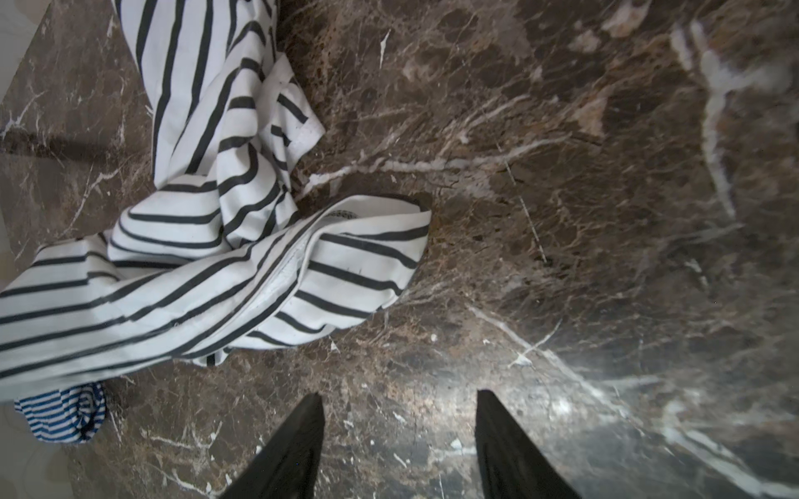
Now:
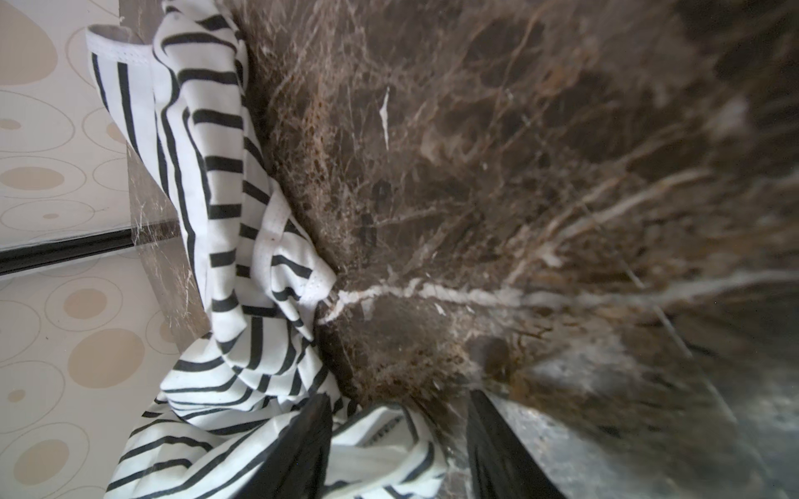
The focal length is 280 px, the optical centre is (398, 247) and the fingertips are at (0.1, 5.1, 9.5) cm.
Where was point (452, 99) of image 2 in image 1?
[428, 44]
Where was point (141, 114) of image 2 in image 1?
out of view
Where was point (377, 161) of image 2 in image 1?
[371, 75]
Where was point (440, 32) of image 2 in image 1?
[428, 6]
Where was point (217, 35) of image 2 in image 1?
out of view
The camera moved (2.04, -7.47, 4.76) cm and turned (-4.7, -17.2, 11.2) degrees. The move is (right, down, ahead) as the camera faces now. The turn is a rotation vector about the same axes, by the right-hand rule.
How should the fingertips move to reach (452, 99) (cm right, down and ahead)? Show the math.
Same point in image 1: (428, 44)
Lens distortion: small, but non-square pixels can throw off triangulation
Depth by eye ≈ 8.1 cm
Right of the camera ≈ 1.6 cm
Down from the camera ≈ -4.0 cm
From the fingertips = (right, down, depth) - fingertips = (1.6, -4.0, 8.1) - (0.1, 5.1, 9.5) = (1.5, -9.1, -1.4) cm
Between the fingers? no
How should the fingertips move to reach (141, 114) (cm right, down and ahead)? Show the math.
Same point in image 1: out of view, so can't triangulate
Depth by eye ≈ 15.0 cm
Right of the camera ≈ -13.8 cm
Down from the camera ≈ -6.7 cm
From the fingertips = (right, down, depth) - fingertips = (-13.8, -6.7, 15.0) - (0.1, 5.1, 9.5) = (-13.9, -11.8, 5.5) cm
Between the fingers? no
